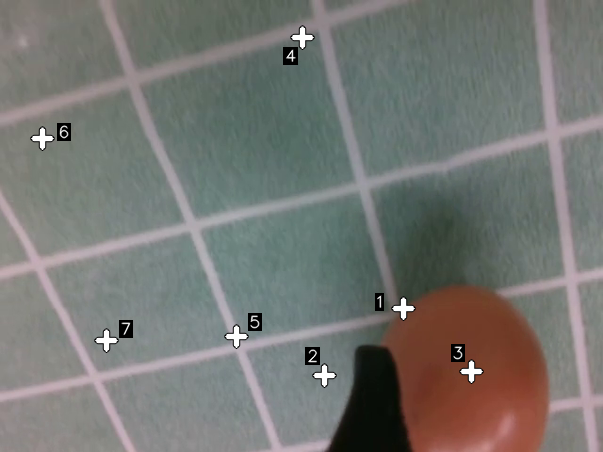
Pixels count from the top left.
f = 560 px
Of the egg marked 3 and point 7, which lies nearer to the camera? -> I'd say the egg marked 3.
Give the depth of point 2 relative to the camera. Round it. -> Close to 19 centimetres.
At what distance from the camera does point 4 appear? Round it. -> Looks like 15 centimetres.
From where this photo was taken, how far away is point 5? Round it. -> Estimated at 19 centimetres.
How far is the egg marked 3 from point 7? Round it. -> roughly 12 centimetres
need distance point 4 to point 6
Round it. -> 8 centimetres
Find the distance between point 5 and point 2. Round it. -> Estimated: 3 centimetres.
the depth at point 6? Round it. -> Looks like 17 centimetres.
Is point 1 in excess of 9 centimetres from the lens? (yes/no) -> Yes
